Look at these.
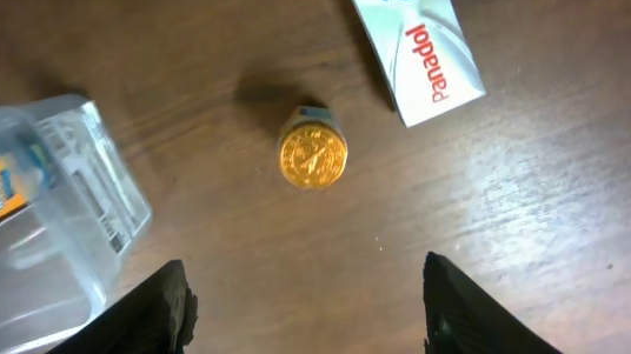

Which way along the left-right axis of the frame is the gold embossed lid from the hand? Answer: Right.
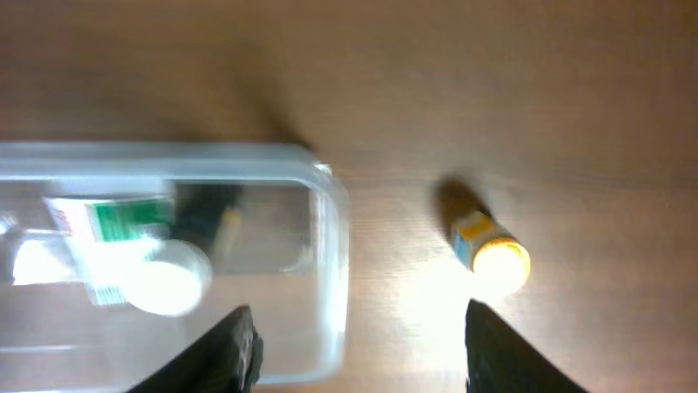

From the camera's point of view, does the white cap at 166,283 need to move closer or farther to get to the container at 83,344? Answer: Farther.
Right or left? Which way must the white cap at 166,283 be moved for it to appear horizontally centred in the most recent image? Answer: Right.
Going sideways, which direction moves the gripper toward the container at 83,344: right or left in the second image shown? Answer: Left.
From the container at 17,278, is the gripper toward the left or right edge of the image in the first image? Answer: Right.
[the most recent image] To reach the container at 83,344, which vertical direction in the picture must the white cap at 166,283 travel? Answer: Down.
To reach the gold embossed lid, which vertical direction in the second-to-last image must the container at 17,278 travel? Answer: Up.
